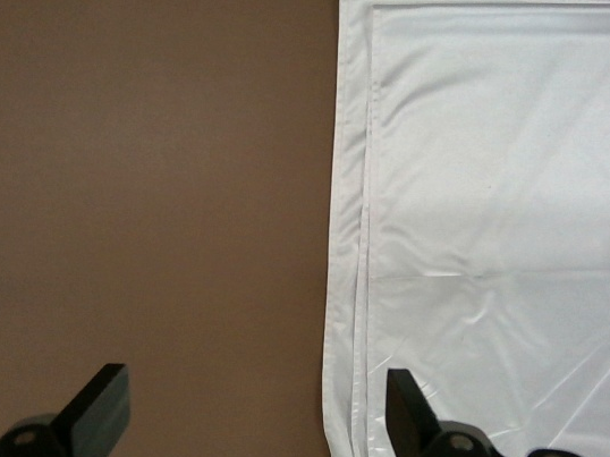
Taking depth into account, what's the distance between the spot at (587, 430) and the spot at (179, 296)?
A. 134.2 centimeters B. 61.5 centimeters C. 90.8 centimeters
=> B
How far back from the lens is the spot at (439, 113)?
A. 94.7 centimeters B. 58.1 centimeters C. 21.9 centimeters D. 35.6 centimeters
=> B
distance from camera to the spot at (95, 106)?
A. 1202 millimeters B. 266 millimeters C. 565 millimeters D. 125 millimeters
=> C
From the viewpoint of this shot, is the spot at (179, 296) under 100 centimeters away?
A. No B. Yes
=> B
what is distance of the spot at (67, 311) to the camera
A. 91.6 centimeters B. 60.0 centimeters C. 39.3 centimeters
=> B
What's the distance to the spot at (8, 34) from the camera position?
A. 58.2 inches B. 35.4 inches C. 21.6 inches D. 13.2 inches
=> C
